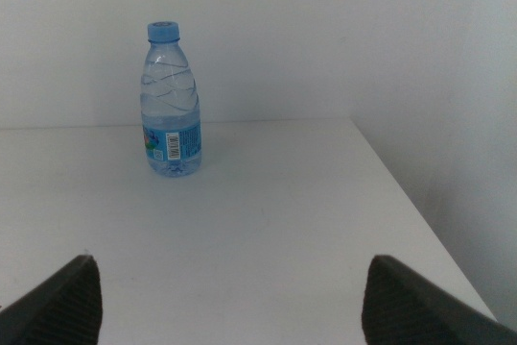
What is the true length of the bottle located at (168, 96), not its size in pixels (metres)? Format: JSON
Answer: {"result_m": 0.166}
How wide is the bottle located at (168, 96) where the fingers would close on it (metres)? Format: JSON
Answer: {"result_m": 0.064}
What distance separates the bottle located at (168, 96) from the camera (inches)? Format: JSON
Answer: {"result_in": 18.1}
